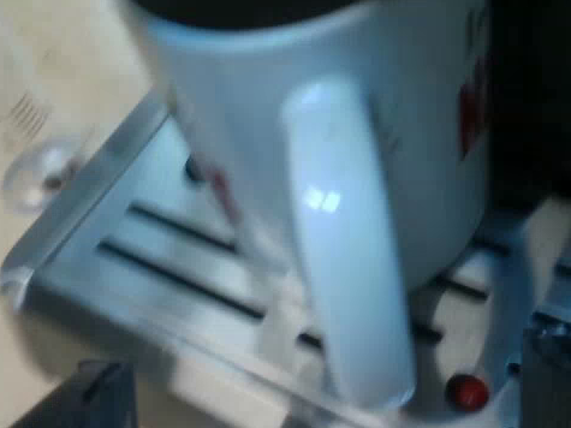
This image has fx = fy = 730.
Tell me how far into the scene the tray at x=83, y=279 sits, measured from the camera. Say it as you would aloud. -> twenty-three centimetres
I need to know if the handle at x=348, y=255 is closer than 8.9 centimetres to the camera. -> no
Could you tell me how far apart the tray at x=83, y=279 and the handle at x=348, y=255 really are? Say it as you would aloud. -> thirteen centimetres
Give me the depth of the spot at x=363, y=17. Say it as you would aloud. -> thirteen centimetres
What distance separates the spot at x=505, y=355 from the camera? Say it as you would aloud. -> eighteen centimetres
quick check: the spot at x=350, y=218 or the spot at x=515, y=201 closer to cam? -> the spot at x=350, y=218
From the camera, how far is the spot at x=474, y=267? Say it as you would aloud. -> twenty centimetres
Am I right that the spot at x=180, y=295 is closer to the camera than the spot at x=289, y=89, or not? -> no
